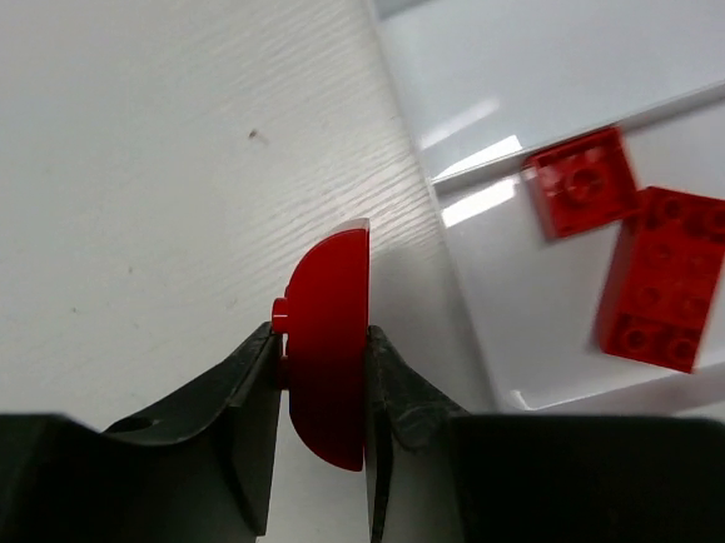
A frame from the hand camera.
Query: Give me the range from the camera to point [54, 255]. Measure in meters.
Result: 0.238 m
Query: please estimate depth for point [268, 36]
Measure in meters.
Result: 0.220 m
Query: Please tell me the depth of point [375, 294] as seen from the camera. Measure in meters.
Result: 0.217 m
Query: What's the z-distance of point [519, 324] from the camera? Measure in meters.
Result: 0.207 m
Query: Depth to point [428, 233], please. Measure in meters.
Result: 0.213 m
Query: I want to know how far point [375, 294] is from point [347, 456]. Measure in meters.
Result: 0.094 m
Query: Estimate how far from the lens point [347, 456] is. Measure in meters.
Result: 0.133 m
